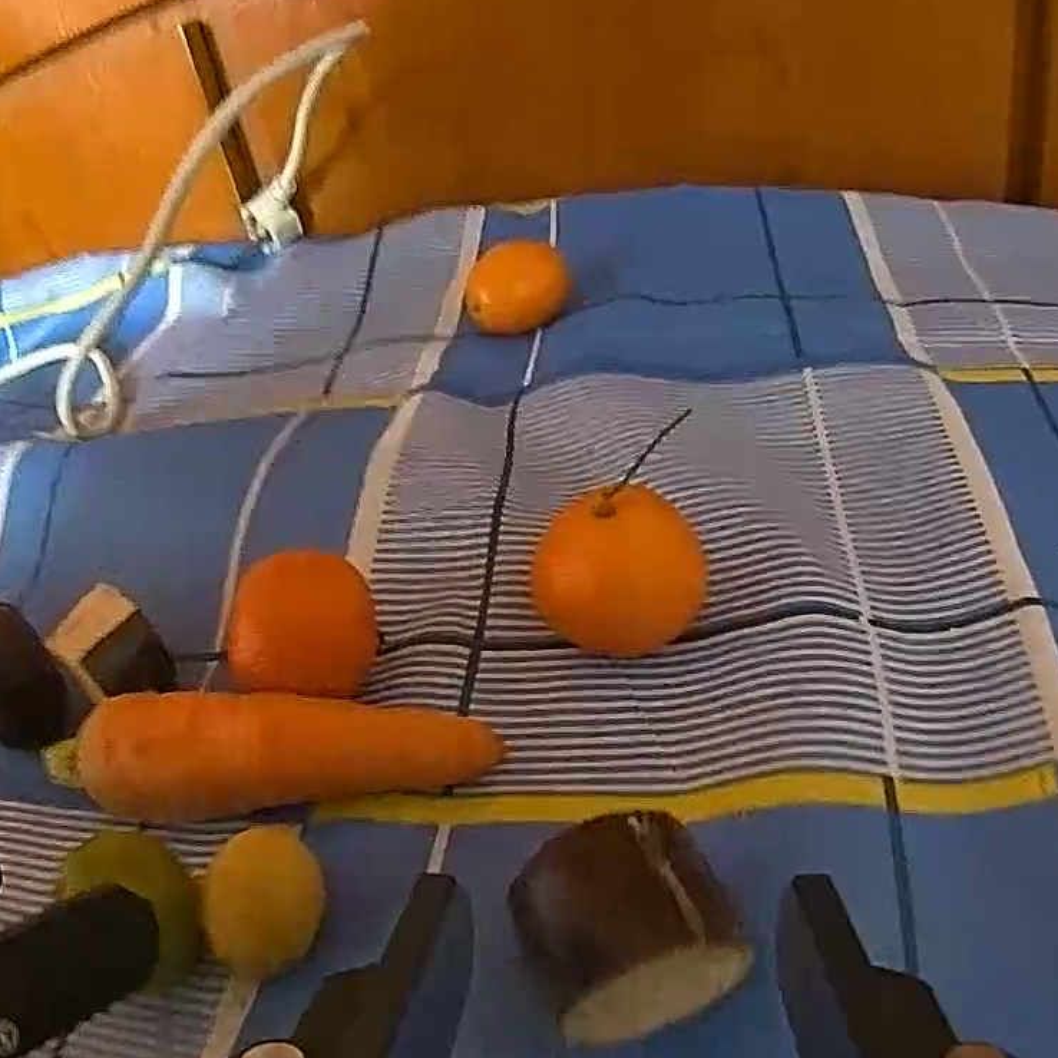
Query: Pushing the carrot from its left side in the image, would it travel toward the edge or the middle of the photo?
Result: the middle
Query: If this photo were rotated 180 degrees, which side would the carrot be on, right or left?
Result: right
